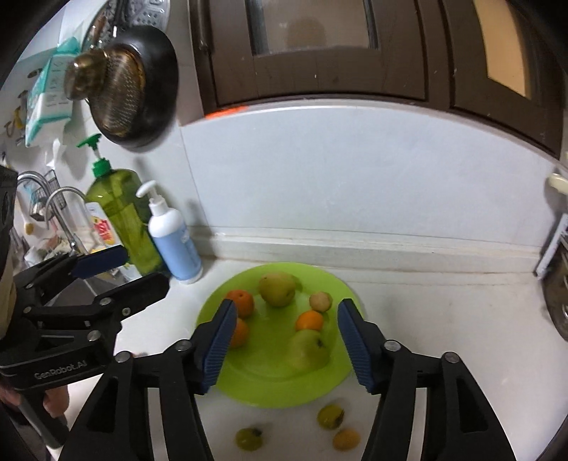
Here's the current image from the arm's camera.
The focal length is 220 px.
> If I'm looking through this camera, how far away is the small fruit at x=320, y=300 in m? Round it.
0.28 m
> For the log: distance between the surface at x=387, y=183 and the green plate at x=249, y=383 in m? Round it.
0.31 m
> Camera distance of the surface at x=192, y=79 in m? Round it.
0.26 m
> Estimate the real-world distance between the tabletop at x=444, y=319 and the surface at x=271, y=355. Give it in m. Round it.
0.25 m
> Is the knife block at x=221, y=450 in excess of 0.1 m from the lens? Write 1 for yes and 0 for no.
not in this picture
